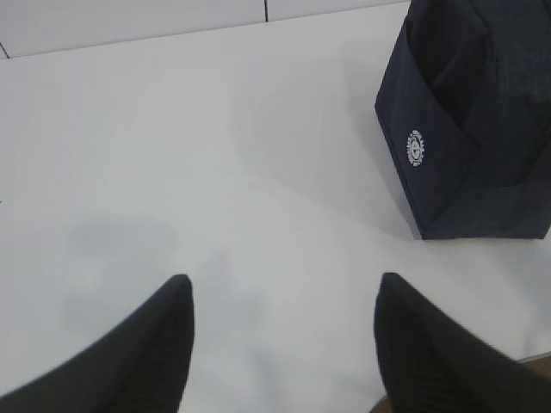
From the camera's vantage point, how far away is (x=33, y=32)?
24.36 inches

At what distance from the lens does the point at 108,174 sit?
1.587ft

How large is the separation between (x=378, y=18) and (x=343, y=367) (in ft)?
1.732

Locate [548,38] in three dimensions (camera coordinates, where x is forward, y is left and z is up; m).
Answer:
(0.305, -0.196, 0.110)

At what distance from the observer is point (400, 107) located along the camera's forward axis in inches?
17.07

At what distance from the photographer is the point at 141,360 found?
0.257ft

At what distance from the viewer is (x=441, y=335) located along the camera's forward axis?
86mm

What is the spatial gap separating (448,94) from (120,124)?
1.262 ft

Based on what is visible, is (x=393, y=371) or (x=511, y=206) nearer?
(x=393, y=371)

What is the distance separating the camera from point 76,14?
0.612 metres

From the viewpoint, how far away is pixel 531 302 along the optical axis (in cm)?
36.8

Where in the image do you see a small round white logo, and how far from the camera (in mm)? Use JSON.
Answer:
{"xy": [417, 148], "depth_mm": 405}

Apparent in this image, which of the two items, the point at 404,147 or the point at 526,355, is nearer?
the point at 526,355

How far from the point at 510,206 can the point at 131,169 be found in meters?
0.387

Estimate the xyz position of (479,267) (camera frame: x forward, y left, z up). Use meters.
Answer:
(0.390, -0.187, -0.068)

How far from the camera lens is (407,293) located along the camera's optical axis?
0.105 meters

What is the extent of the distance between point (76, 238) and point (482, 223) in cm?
39.0

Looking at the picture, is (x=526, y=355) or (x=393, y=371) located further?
(x=526, y=355)
